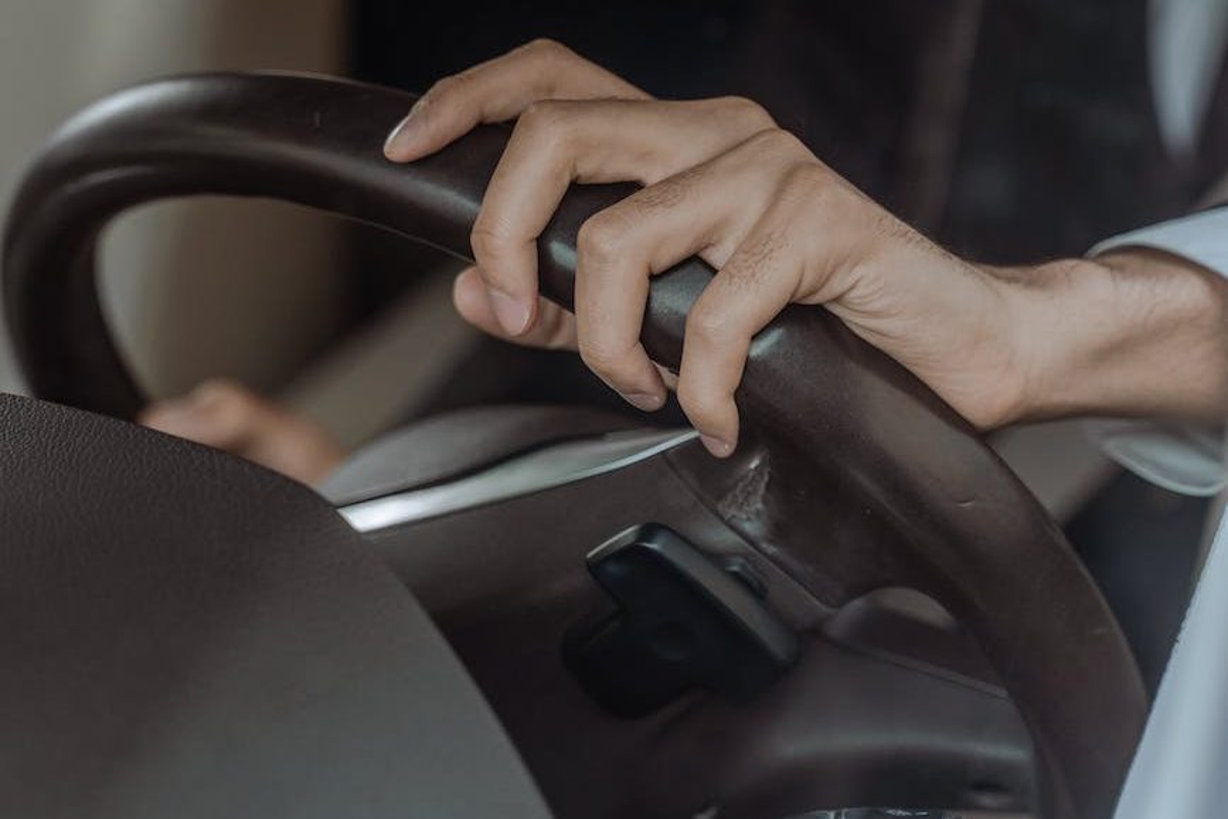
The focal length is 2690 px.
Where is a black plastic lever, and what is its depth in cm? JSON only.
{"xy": [674, 628], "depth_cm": 69.0}
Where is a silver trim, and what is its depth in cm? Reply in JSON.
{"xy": [514, 478], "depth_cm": 75.2}
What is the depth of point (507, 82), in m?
0.680
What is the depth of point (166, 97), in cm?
70.5
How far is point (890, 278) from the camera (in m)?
0.662
